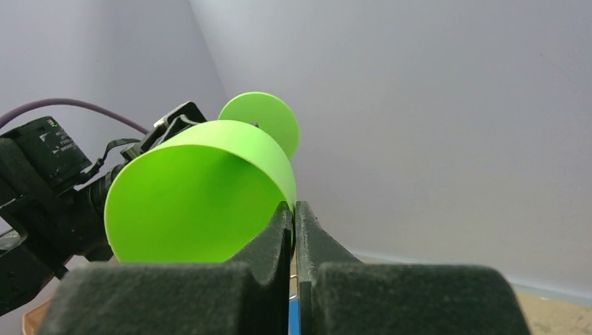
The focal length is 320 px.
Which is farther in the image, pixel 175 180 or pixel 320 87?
pixel 320 87

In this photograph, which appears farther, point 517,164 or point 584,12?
point 517,164

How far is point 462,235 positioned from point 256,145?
0.662 metres

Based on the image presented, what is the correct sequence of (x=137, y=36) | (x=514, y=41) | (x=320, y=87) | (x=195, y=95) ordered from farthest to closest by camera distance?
1. (x=195, y=95)
2. (x=137, y=36)
3. (x=320, y=87)
4. (x=514, y=41)

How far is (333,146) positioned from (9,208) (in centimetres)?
62.7

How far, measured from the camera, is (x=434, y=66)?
0.560m

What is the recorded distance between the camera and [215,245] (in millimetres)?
166

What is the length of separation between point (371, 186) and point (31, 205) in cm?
64.5

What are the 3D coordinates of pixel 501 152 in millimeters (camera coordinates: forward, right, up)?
(552, 358, 27)

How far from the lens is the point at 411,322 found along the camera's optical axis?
3.0cm

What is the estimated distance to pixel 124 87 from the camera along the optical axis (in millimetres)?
772

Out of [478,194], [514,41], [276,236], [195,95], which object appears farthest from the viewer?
[195,95]

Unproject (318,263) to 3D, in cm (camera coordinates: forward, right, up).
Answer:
(7.8, 0.5, -2.4)

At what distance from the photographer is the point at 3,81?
2.038 feet

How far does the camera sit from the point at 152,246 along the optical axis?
0.145m

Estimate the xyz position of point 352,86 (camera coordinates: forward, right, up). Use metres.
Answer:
(0.680, 0.120, 0.171)

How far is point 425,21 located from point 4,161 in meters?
0.583

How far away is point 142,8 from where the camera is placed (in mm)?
802

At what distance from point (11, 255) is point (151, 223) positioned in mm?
203

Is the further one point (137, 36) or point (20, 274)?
point (137, 36)

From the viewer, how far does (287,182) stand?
14.3 centimetres

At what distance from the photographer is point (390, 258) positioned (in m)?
0.826

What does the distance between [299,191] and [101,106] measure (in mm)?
547
